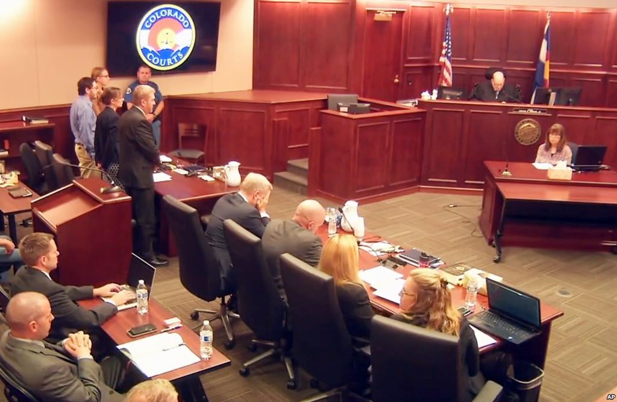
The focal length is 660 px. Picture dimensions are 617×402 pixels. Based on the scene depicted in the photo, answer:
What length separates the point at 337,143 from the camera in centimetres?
820

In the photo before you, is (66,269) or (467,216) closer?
(66,269)

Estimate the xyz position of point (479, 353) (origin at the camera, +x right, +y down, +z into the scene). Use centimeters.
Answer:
(93, 83, 355)

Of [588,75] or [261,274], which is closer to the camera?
[261,274]

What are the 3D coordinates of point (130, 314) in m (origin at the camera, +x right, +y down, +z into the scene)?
(-1.02, 0.65, 3.76)

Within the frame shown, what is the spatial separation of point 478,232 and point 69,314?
506 centimetres

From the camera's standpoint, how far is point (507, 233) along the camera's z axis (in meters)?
7.14

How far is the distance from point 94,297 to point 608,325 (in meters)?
4.05

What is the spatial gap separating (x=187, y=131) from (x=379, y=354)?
668 centimetres

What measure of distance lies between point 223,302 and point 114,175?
2.19 m

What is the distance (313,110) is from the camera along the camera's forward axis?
9.73 m

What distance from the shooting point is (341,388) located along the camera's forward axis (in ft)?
13.4

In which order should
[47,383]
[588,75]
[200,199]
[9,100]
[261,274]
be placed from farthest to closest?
1. [588,75]
2. [9,100]
3. [200,199]
4. [261,274]
5. [47,383]

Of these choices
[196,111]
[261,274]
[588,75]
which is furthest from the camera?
[588,75]

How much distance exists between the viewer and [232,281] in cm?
478

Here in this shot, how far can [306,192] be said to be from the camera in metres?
8.62

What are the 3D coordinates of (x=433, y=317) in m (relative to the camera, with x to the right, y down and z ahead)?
(0.62, 0.58, 3.25)

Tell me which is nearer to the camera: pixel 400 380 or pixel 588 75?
pixel 400 380

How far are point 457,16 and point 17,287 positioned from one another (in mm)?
10189

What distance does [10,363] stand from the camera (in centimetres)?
297

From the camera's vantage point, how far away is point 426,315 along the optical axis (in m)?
3.29

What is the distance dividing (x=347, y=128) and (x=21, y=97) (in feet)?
13.2

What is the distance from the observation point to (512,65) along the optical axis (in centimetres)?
1212
